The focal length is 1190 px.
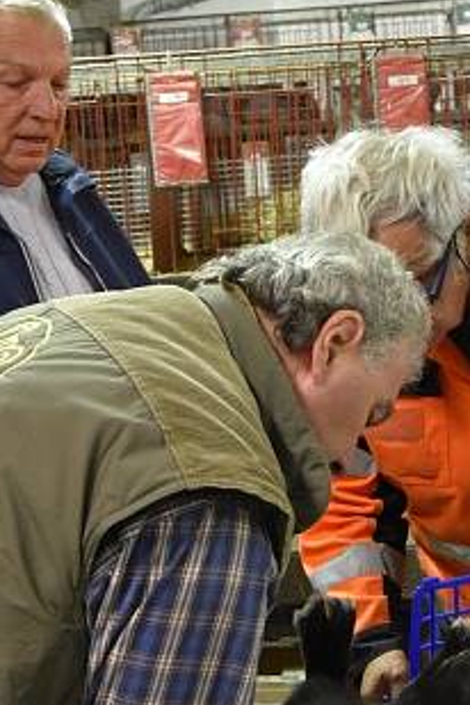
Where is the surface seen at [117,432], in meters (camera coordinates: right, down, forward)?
(-0.10, 0.07, 0.98)

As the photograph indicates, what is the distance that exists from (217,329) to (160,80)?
3157 mm

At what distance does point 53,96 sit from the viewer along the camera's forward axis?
2.26 meters

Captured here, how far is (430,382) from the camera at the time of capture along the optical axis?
1849 mm

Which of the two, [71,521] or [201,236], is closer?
[71,521]

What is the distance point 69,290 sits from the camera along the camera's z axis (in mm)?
2218

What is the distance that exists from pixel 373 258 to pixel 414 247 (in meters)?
0.53

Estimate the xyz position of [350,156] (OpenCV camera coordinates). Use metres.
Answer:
(0.17, -0.28, 1.73)

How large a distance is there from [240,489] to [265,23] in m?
7.66

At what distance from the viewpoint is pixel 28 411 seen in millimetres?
1009

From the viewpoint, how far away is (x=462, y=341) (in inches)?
72.1

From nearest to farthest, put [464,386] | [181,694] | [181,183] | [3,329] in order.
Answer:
1. [181,694]
2. [3,329]
3. [464,386]
4. [181,183]

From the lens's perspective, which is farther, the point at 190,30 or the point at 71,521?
the point at 190,30

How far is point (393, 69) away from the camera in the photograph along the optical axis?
413 centimetres

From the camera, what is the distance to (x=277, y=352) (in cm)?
114

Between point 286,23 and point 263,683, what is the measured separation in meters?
7.01

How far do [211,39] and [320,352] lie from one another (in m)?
7.51

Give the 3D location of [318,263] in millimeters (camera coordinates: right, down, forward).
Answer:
(81, -87, 1160)

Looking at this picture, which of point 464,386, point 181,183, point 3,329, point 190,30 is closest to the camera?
point 3,329

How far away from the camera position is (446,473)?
6.02 ft

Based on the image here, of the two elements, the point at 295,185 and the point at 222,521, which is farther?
the point at 295,185

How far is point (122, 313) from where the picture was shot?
43.4 inches

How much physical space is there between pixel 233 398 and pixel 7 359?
21 centimetres
